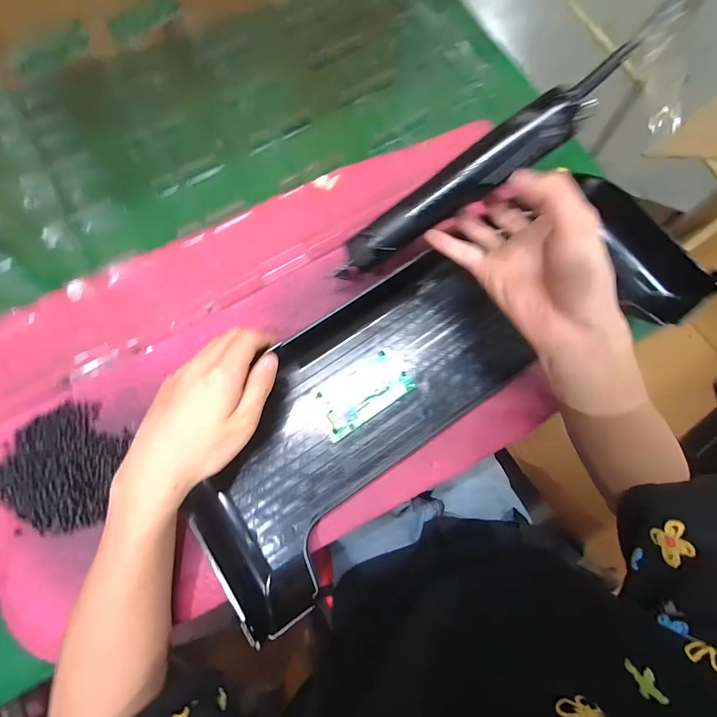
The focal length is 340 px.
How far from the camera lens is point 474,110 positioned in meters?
0.407

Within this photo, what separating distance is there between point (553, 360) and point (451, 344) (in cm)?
10.3

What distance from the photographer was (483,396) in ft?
1.050

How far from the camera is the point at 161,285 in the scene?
355mm

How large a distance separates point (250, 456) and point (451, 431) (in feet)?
0.613

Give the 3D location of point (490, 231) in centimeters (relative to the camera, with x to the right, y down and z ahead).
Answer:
(11.3, -10.8, 29.5)

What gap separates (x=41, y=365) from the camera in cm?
32.7

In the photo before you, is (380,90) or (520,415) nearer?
(520,415)

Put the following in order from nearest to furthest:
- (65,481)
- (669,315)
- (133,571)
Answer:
(133,571) → (65,481) → (669,315)

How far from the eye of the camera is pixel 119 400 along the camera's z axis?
32.5cm

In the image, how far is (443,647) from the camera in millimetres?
303

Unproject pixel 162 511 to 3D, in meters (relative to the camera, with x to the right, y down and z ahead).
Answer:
(-0.132, 0.104, 0.232)

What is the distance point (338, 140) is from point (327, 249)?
0.470 feet

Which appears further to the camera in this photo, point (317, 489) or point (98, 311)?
point (98, 311)

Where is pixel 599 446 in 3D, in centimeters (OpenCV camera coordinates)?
(19.9, 7.4, 27.9)

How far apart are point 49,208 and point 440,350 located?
43.6 centimetres

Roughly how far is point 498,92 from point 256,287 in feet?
1.179

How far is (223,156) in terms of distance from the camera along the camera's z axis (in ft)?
1.291

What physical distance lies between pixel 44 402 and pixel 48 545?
0.125 m

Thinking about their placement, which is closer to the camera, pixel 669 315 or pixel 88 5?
pixel 669 315

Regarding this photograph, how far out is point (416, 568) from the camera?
414mm

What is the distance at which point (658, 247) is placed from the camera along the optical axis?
0.328 m

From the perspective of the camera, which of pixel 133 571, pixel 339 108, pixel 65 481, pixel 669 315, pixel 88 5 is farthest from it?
pixel 88 5
